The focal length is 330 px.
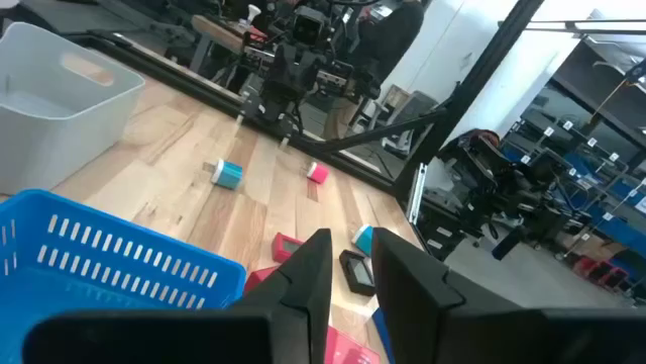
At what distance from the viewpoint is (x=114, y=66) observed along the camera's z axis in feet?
1.312

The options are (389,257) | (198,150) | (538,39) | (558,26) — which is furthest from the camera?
(538,39)

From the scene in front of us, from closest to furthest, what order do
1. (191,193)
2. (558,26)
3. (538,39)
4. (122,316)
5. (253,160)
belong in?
(122,316), (191,193), (253,160), (558,26), (538,39)

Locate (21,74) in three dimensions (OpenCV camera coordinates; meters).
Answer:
(-0.352, -0.128, 0.376)

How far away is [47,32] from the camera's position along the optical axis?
1.216 ft

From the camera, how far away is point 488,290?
6.5 cm

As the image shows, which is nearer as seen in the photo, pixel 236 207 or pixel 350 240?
pixel 236 207

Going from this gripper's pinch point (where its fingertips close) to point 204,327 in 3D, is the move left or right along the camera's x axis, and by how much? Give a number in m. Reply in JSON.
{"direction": "left", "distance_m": 0.023}

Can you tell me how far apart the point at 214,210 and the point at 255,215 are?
0.057 m

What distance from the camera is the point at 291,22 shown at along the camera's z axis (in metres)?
0.534

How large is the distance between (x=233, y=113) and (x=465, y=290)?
0.712 meters

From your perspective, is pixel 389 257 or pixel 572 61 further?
pixel 572 61

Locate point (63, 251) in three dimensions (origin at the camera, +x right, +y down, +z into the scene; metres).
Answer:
(-0.184, 0.046, 0.227)

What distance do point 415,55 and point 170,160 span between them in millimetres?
3780

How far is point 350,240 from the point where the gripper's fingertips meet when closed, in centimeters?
41.4

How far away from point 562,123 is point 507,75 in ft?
2.824

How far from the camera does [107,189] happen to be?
0.335 metres

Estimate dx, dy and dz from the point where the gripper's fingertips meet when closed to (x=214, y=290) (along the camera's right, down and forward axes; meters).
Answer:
(-0.096, 0.062, 0.143)

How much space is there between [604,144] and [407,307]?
4.816 meters

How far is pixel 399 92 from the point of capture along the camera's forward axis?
3.786 metres

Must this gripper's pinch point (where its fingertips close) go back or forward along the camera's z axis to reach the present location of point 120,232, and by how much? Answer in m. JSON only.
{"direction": "forward", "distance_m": 0.120}

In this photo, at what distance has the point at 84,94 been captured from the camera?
1.329 feet

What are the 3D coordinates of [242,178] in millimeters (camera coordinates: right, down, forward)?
(-126, -10, 503)

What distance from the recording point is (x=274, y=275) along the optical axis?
72 millimetres

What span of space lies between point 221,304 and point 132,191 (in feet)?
0.599

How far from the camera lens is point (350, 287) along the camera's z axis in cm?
40.4

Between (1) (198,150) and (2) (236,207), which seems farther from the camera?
(1) (198,150)
